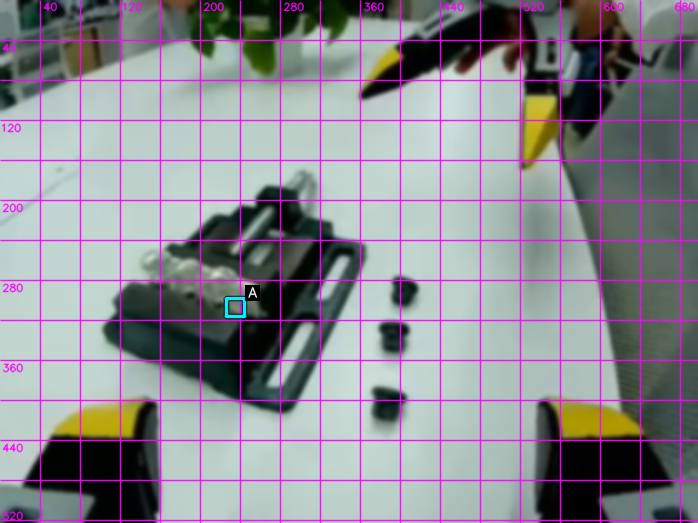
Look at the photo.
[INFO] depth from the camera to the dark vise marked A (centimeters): 22.1
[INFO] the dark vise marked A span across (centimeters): 11.5
